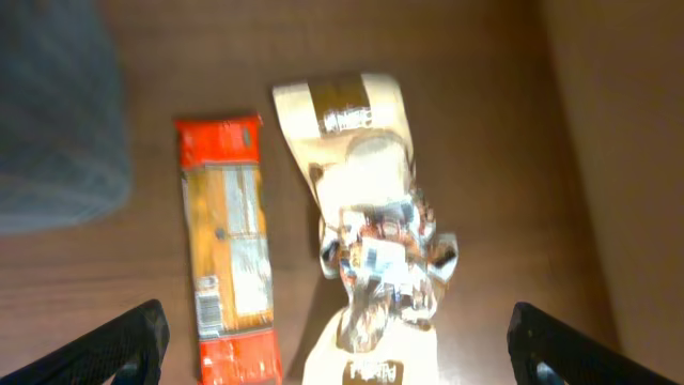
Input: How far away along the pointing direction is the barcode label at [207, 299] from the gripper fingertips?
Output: In the pointing direction, the distance still to close between the jaws and the barcode label at [207, 299] is 20.6 centimeters.
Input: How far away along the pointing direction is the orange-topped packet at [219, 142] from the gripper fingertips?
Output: In the pointing direction, the distance still to close between the jaws and the orange-topped packet at [219, 142] is 30.2 centimeters.
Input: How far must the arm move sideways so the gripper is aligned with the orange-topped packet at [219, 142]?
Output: The lateral move that lines the hand up with the orange-topped packet at [219, 142] is 13.6 centimeters left.
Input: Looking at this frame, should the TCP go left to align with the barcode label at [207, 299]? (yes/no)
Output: Yes
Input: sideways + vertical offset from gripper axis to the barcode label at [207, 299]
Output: The sideways and vertical offset from the gripper's axis to the barcode label at [207, 299] is 13.7 centimeters left and 18.0 centimeters down.
